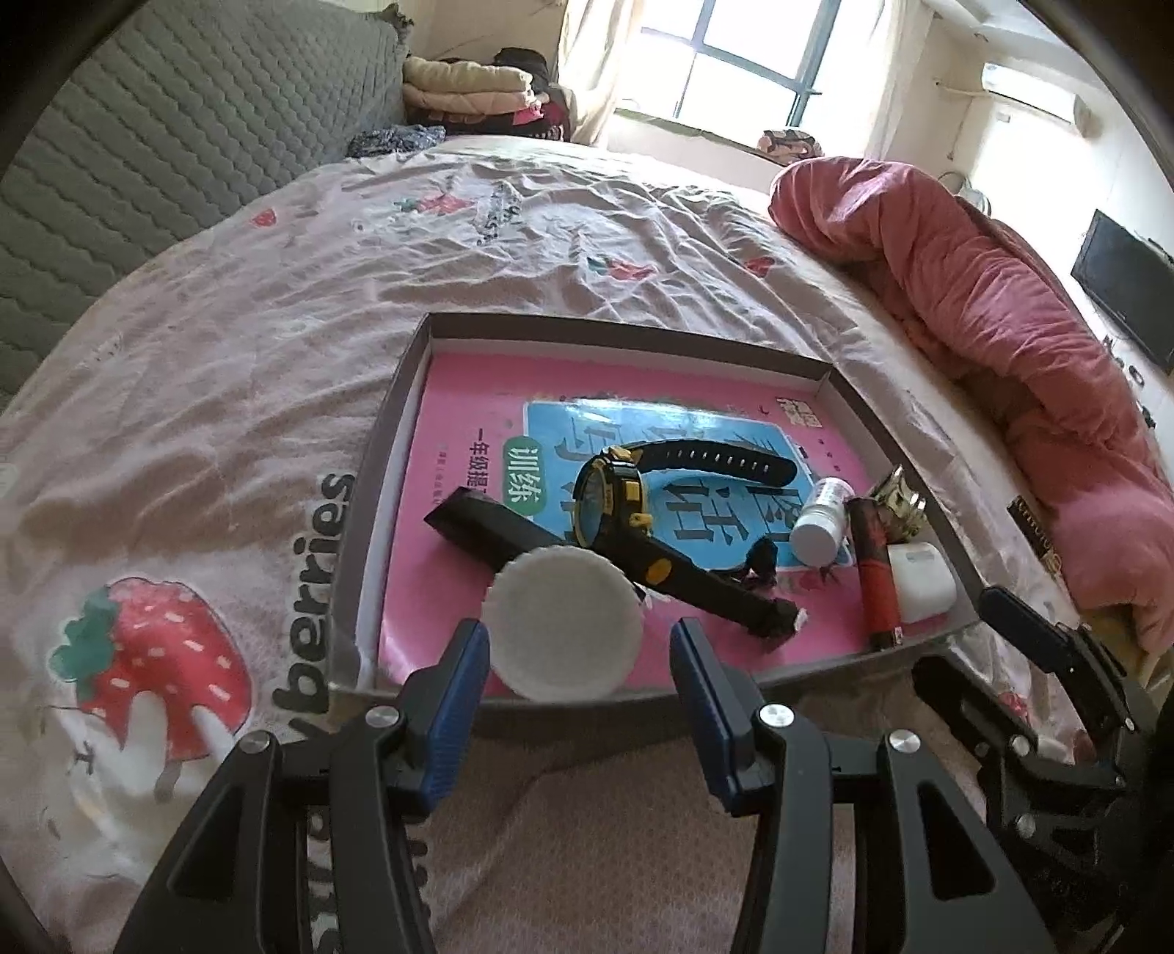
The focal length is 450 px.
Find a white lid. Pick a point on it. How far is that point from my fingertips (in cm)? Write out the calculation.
Where the fingertips would meet: pixel (582, 631), depth ≈ 13.1 cm
White lid: pixel (560, 614), depth ≈ 11.1 cm
Ahead = object depth − fingertip depth = 11.1 − 13.1 = -2.0 cm
Right of the fingertips ≈ -0.6 cm
Down from the fingertips ≈ -1.0 cm
Total distance = √(ahead² + right² + down²) = √((-2.0)² + (-0.6)² + (-1.0)²) = 2.3 cm
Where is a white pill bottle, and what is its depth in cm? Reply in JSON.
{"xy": [817, 534], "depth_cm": 19.1}
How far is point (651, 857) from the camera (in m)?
0.121
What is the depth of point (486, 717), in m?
0.138
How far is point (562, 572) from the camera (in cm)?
11.3
